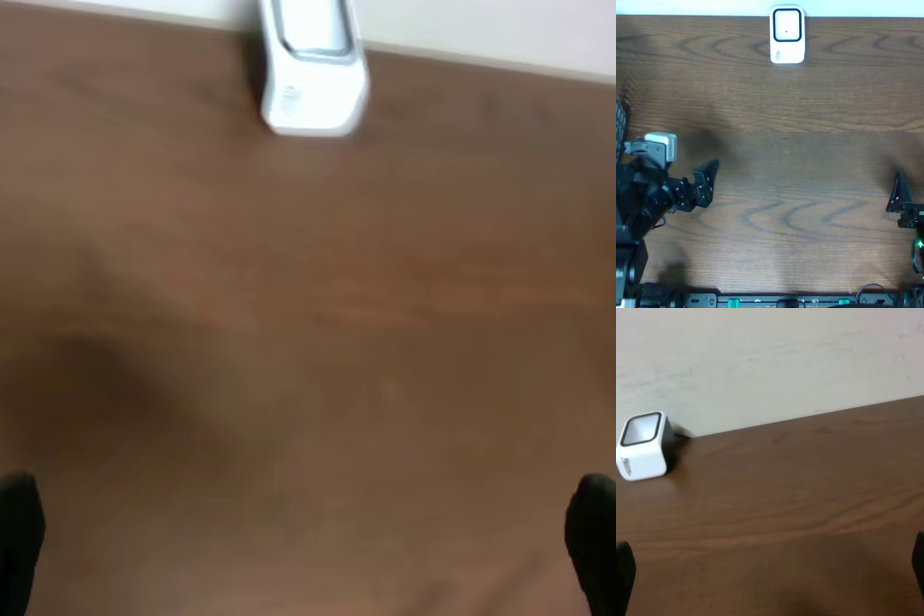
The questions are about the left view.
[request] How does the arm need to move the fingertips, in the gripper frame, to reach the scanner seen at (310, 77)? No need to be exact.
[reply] Right: 8 mm, up: 42 mm and forward: 425 mm
